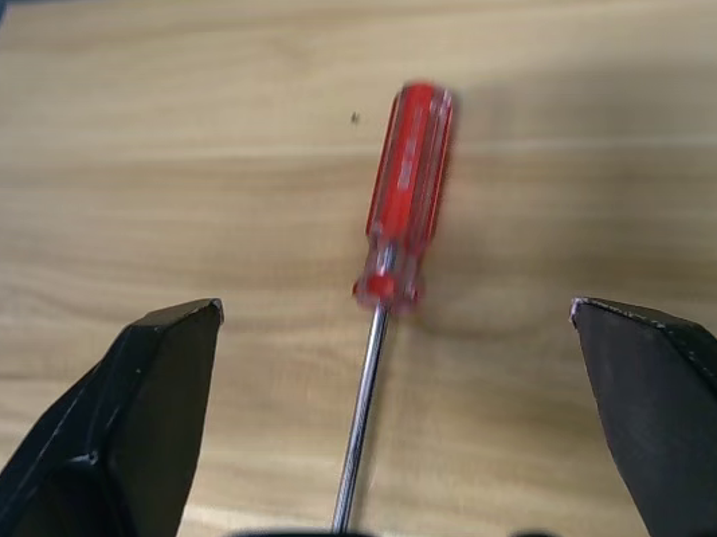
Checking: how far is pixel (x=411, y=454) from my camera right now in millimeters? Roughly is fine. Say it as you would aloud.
One hundred seventy-two millimetres
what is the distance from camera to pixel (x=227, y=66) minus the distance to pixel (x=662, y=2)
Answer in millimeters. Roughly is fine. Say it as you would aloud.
Forty-five millimetres
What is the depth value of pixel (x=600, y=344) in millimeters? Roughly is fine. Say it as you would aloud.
Ninety-five millimetres
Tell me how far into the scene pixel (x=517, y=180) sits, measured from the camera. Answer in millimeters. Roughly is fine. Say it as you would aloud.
One hundred ninety-four millimetres
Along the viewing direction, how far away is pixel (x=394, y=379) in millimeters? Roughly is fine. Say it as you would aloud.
One hundred eighty-one millimetres
